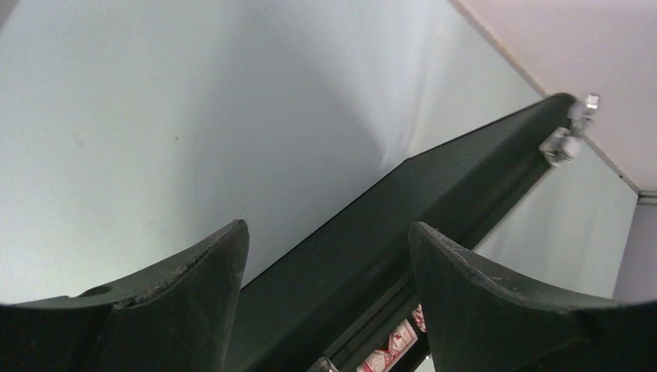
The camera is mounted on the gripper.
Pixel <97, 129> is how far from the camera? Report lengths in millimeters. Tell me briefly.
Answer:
Along the camera's viewing axis, pixel <97, 129> is 287 mm out.
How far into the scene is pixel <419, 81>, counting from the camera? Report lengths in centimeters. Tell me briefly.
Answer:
Pixel <419, 81> appears at a camera distance of 45.7 cm.
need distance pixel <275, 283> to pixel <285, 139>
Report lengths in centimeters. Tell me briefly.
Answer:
The straight-line distance between pixel <275, 283> and pixel <285, 139> is 16.4 cm.
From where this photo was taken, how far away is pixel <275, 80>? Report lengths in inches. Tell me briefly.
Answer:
From the lens, pixel <275, 80> is about 14.2 in away.
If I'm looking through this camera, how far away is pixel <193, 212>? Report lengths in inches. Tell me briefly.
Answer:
The camera is separated from pixel <193, 212> by 13.0 in.
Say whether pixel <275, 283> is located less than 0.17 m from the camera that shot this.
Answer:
no
